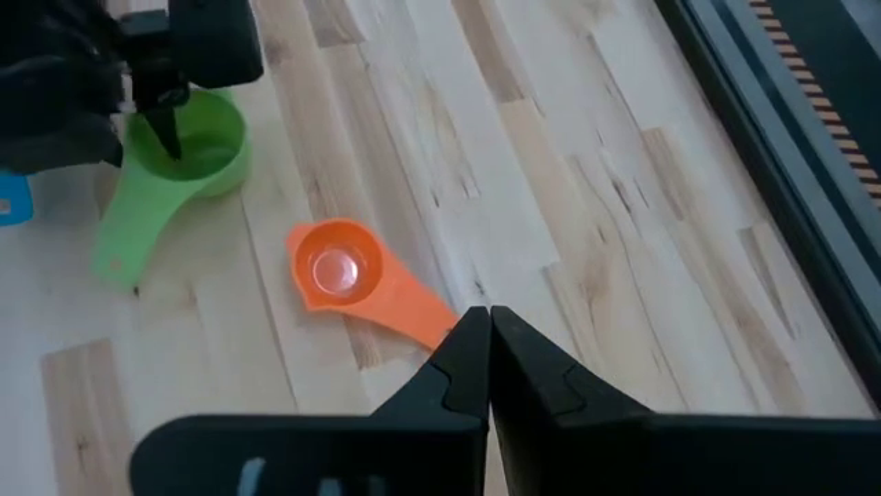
1. Which vertical rule-of-thirds line is the green cup farther from: right or left? Return JSON.
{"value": "right"}
2. If the left and right halves of the photo were swapped, would the green cup end up in the right half? Return JSON.
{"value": "yes"}
